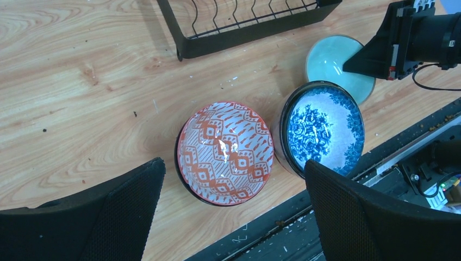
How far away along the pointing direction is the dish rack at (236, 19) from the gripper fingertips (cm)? 29.5cm more.
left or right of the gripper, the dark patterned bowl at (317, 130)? From what I can see, right.
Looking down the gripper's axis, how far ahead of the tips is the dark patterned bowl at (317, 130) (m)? The dark patterned bowl at (317, 130): 0.141m.
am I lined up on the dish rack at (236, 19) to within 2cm no
